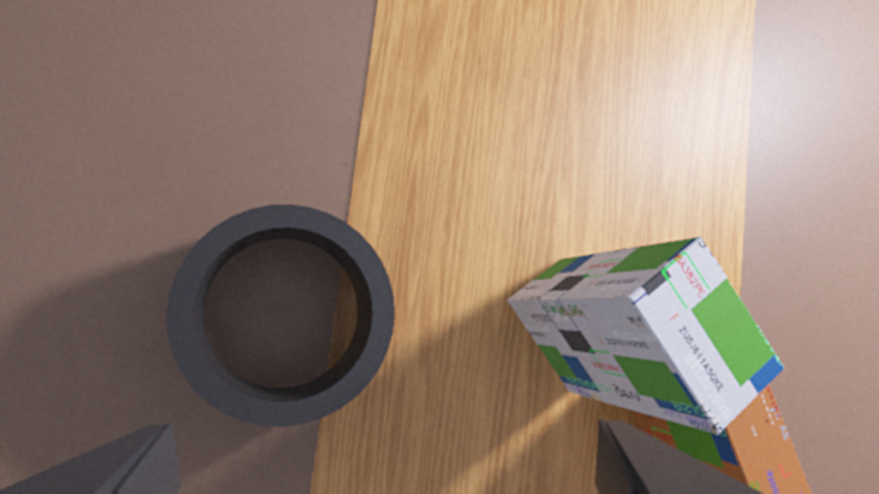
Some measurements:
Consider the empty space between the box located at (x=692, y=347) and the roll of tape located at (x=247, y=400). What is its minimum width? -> Approximately 75 mm.
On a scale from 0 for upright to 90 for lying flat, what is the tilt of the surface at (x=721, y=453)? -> Approximately 0°.
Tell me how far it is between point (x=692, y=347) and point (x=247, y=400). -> Approximately 182 mm.
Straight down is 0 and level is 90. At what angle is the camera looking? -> Approximately 17°.
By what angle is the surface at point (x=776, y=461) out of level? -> Approximately 0°.
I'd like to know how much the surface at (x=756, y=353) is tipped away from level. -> Approximately 0°.
